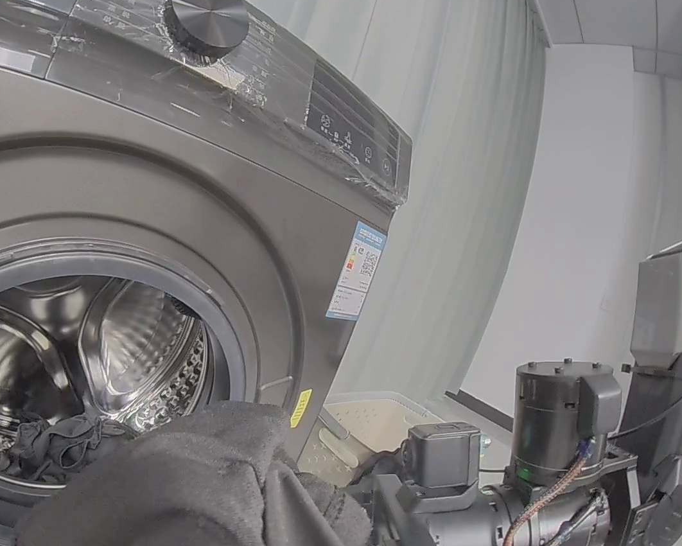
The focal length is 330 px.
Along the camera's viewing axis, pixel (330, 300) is 37.4 centimeters out.
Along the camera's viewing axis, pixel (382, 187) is 37.1 centimeters out.
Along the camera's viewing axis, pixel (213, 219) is 24.6 centimeters out.
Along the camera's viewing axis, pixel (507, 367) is 230.0 centimeters out.
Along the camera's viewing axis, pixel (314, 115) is 27.9 centimeters out.
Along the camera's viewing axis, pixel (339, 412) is 85.4 centimeters out.
